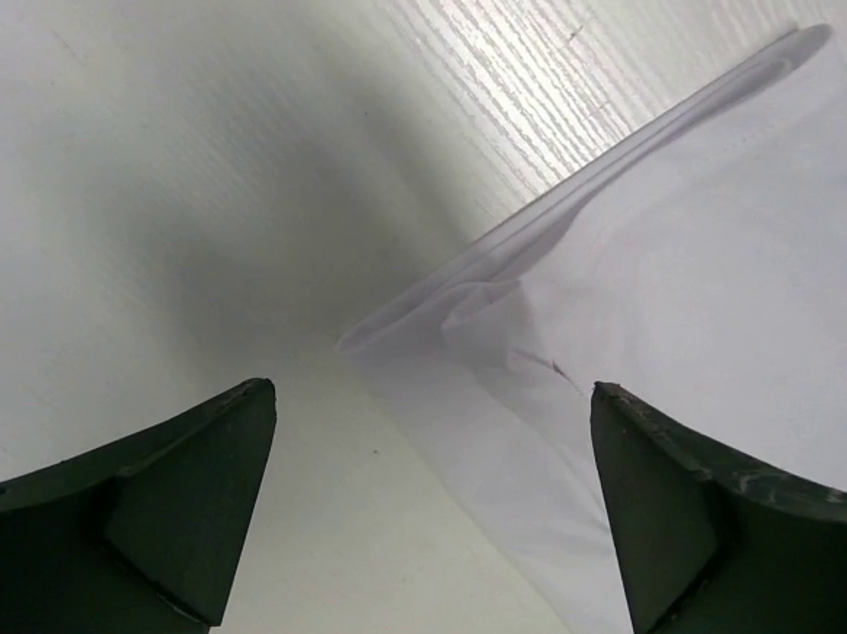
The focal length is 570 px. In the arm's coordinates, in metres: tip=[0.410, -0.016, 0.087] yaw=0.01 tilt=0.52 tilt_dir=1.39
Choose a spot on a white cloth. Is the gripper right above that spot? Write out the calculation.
White cloth: pixel (725, 272)
Where the gripper would land: (416, 301)
Error right in the picture ≈ 0.120 m
Error up in the picture ≈ 0.010 m
Picture right, in the arm's axes = (cos(yaw), sin(yaw)) = (cos(0.01), sin(0.01)) = (1.000, 0.010)
Picture up, in the arm's axes = (-sin(yaw), cos(yaw)) = (-0.010, 1.000)
Move = error right × picture right + error up × picture up = 0.120 × (1.000, 0.010) + 0.010 × (-0.010, 1.000) = (0.120, 0.011) m
Target = tip + move = (0.410, -0.016) + (0.120, 0.011) = (0.530, -0.005) m
Length of the move = √(0.120² + 0.011²) = 0.121 m
Lined up (within 0.02 m)? 0.121 ≥ 0.02, so no
